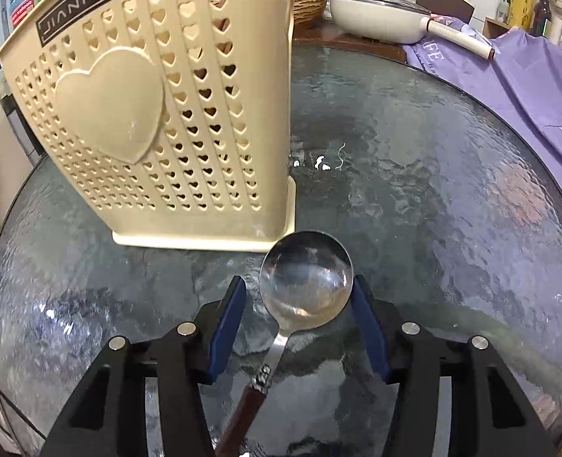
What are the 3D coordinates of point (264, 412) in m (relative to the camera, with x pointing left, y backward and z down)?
(0.009, -0.093, 0.087)

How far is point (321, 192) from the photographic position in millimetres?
169

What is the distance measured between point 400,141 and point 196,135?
194 mm

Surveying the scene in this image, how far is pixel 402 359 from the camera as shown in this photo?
0.209ft

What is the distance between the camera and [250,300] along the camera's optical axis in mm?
128

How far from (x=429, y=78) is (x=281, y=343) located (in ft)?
1.501

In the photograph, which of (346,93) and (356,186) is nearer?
(356,186)

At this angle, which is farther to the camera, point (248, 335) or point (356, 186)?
point (356, 186)

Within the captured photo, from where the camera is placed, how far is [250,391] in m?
0.100

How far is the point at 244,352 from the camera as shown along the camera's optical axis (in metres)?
0.112

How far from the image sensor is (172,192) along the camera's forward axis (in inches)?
4.18

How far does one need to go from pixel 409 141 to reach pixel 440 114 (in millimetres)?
104

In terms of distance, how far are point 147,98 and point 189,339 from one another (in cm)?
8.0

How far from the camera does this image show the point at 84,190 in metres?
0.109

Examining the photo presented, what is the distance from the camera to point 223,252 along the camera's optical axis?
0.145 meters

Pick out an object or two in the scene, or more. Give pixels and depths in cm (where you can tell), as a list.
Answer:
- rippled glass tabletop (438, 197)
- perforated cream plastic holder (135, 117): 7.0 cm

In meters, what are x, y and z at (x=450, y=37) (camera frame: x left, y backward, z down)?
(-0.389, -0.343, -0.445)

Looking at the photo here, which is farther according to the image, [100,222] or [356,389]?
[100,222]
